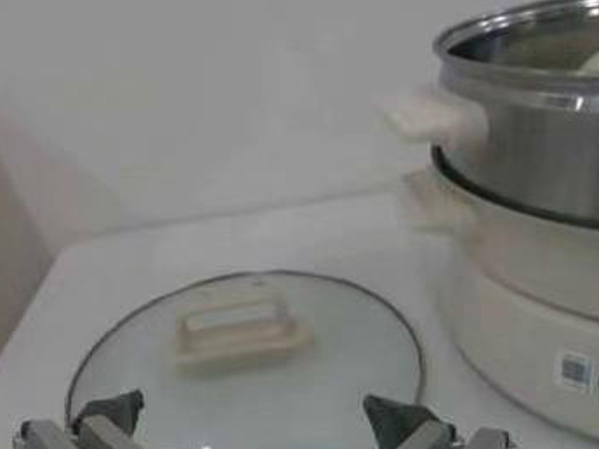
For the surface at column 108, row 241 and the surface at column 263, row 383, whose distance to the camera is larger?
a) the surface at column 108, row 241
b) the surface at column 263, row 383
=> a)
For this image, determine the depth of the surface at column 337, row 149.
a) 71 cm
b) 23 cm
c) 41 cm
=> a)
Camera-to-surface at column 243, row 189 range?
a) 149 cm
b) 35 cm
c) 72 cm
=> c)
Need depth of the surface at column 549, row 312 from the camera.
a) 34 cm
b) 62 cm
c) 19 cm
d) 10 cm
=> a)
